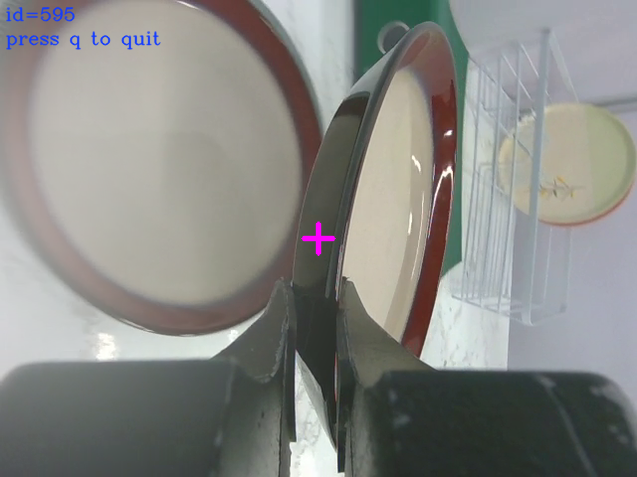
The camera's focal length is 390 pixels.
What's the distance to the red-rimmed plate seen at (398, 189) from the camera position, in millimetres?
It's roughly 232 millimeters from the lens.
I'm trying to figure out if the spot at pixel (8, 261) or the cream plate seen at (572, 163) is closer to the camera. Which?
The nearer one is the spot at pixel (8, 261).
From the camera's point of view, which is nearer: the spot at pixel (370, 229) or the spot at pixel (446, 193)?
The spot at pixel (370, 229).
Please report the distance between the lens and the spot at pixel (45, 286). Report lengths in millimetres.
Approximately 193 millimeters.
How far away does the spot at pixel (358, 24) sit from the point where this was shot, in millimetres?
Maybe 375 millimeters.
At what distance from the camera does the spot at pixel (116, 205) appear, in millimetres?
217 millimeters, roughly.
